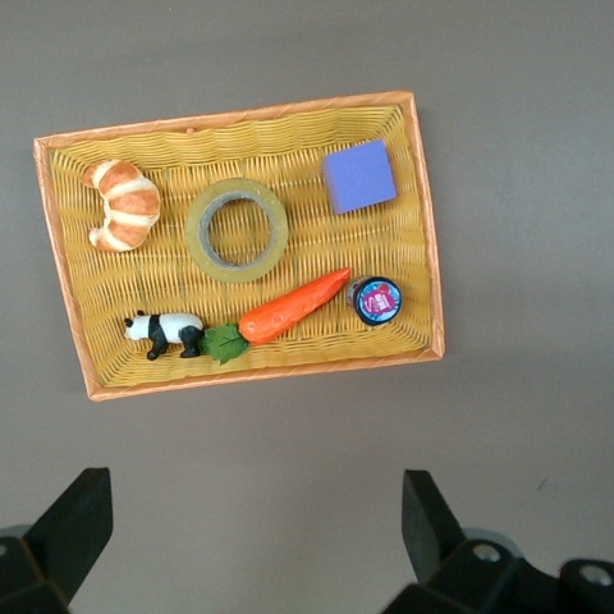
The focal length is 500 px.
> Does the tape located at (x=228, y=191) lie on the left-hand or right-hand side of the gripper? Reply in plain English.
To bring the tool in line with the tape, nudge it left.
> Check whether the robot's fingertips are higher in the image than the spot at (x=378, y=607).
Yes.
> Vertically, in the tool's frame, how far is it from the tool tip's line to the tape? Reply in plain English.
Seen from the wrist camera, the tape sits off the gripper axis vertically, at 15.8 centimetres up.
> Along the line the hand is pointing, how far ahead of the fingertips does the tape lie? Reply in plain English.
The gripper's remaining advance to be level with the tape is 37.1 centimetres.
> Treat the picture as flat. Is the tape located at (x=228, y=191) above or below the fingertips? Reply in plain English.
The tape located at (x=228, y=191) appears above the fingertips in the picture.
